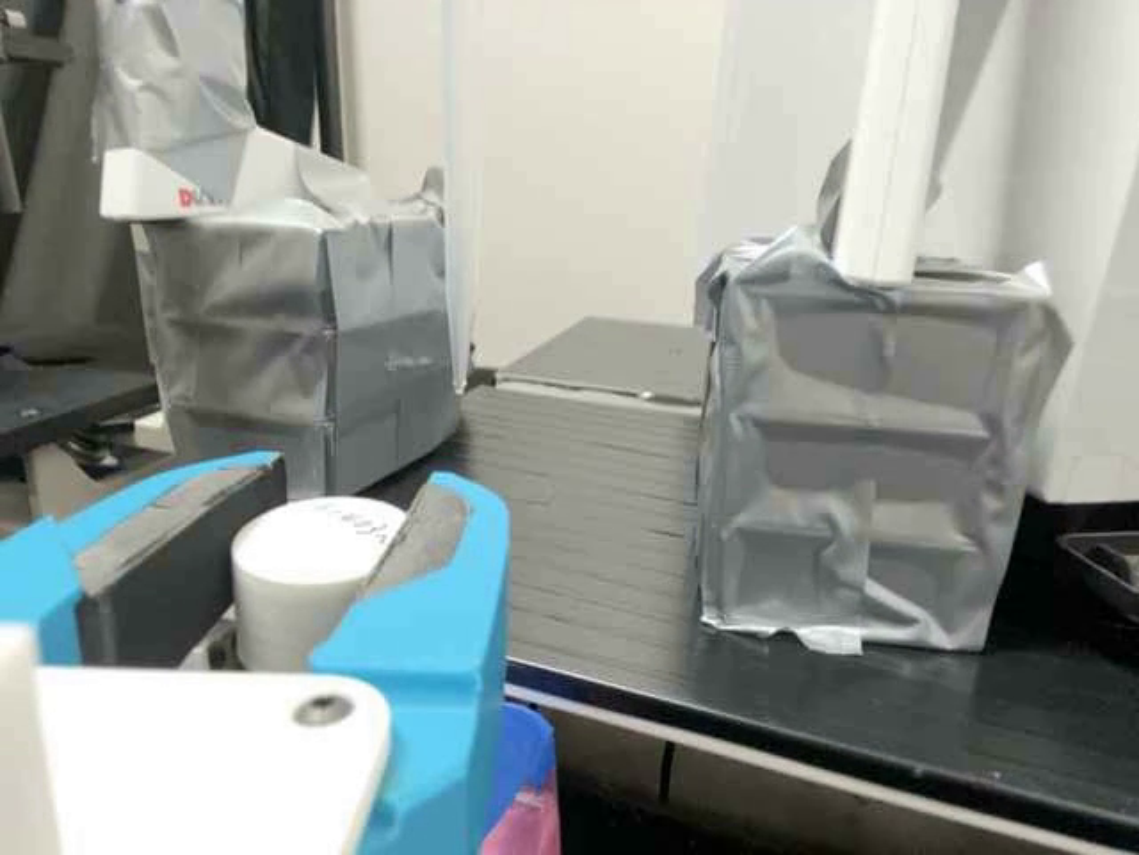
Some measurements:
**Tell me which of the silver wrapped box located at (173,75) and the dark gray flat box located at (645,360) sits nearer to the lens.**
the silver wrapped box

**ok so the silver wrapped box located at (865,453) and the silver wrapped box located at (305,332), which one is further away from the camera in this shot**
the silver wrapped box located at (305,332)

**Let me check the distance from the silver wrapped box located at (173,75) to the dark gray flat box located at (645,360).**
37.7 cm

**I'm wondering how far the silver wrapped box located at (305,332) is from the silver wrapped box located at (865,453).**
20.3 cm

